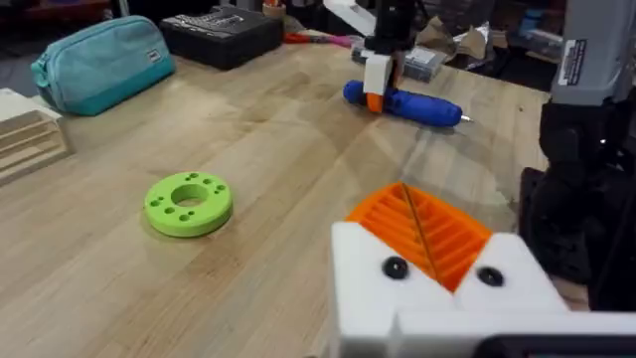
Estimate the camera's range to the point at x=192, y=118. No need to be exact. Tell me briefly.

It's roughly 549 mm from the lens.

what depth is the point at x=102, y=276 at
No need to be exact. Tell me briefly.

Around 319 mm.

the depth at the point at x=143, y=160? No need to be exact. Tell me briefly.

Approximately 457 mm.

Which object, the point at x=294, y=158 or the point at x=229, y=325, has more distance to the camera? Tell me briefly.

The point at x=294, y=158.

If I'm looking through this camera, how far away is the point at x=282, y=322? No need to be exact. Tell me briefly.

Looks like 305 mm.

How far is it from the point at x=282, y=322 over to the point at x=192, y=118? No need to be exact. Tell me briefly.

Best guess: 362 mm.

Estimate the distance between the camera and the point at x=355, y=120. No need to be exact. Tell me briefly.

Somewhere near 608 mm.

